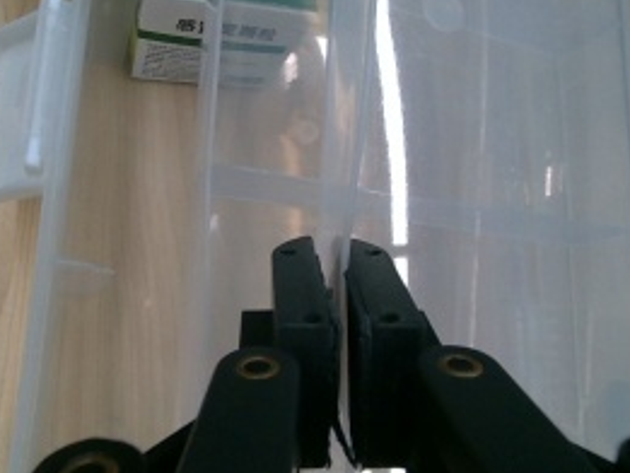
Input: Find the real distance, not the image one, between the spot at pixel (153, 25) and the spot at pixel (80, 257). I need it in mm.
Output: ~115 millimeters
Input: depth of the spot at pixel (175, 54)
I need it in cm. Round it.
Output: ~26 centimeters
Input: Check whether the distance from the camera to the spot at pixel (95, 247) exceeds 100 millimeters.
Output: Yep
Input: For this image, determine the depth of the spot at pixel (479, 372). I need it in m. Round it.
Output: ~0.07 meters
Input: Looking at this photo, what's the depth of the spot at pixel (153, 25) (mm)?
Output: ~230 millimeters
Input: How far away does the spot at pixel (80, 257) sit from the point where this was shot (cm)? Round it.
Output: ~25 centimeters
